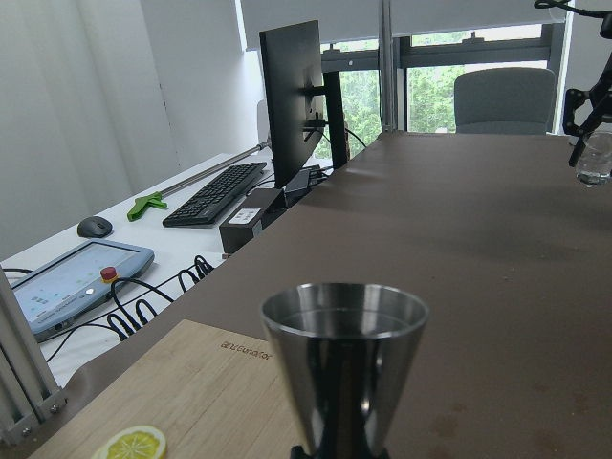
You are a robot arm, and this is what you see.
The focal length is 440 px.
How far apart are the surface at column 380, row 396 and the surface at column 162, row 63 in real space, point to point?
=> They're about 236 centimeters apart.
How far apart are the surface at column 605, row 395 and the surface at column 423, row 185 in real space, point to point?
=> They're about 60 centimeters apart.
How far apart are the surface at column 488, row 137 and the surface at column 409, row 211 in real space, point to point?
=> They're about 54 centimeters apart.
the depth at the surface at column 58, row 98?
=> It's 244 centimeters away.
